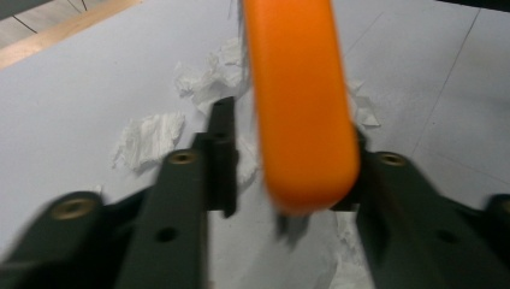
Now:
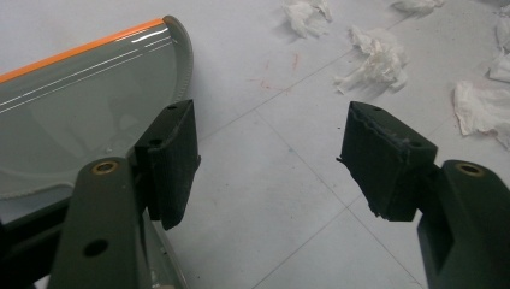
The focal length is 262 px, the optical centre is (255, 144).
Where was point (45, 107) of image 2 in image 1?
out of view
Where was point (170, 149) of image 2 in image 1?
on the gripper
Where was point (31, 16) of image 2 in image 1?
out of view
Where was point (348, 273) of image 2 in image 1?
out of view
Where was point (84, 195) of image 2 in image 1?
on the gripper
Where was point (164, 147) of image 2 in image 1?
on the gripper
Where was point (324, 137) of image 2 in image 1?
out of view
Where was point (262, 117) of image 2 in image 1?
out of view
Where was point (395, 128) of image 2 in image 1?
on the gripper
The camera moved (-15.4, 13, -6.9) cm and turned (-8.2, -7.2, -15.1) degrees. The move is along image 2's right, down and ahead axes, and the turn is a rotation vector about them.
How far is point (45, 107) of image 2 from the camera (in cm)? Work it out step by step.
In image 1: out of view, so can't triangulate
Estimated depth ≈ 19.5 cm
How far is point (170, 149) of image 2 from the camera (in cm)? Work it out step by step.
In image 1: it moves with the camera, so can't triangulate
Estimated depth ≈ 8.1 cm
